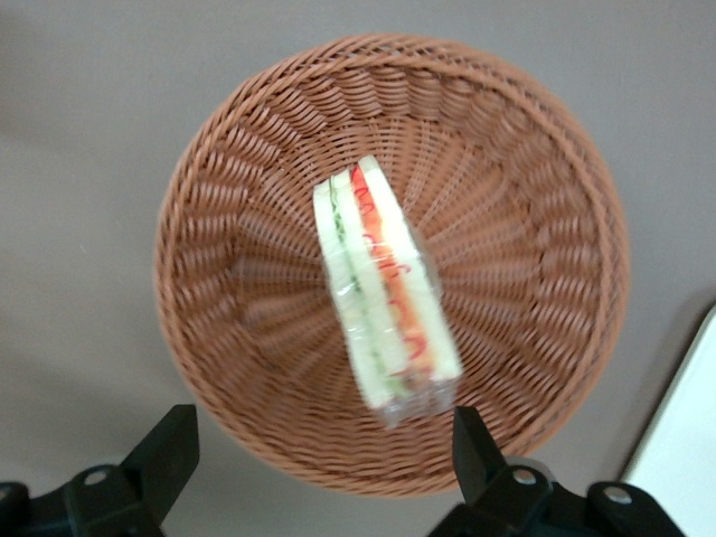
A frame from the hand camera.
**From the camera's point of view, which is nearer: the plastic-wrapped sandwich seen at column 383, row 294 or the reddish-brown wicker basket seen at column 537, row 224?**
The plastic-wrapped sandwich

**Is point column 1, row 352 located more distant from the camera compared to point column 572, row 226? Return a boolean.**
True

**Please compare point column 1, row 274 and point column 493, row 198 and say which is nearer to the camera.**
Point column 493, row 198

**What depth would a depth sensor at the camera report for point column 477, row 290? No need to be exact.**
Approximately 31 centimetres

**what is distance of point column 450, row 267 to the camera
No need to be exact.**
Approximately 30 centimetres

